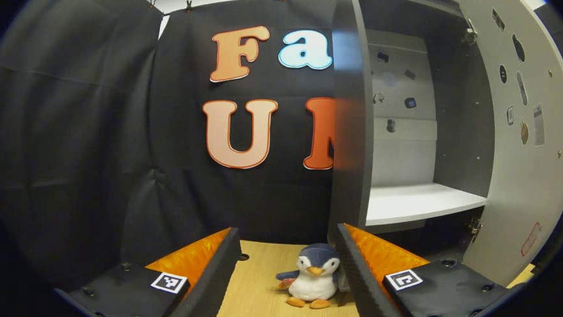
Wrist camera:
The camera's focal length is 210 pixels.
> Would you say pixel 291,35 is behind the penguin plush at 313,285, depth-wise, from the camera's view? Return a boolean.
true
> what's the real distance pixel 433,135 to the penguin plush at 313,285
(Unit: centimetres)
around 63.8 centimetres
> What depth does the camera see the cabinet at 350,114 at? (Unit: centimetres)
around 41.8 centimetres
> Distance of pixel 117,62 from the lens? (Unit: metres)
around 0.553 metres
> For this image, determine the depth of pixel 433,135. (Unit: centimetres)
around 57.0 centimetres
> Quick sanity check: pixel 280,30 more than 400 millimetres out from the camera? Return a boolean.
true
